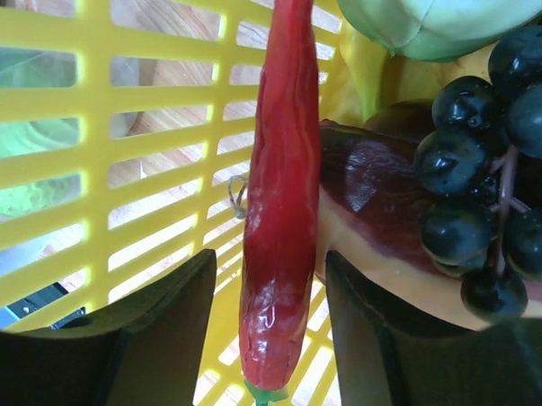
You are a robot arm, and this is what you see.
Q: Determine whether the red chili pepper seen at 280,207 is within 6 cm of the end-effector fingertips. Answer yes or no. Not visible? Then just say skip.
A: yes
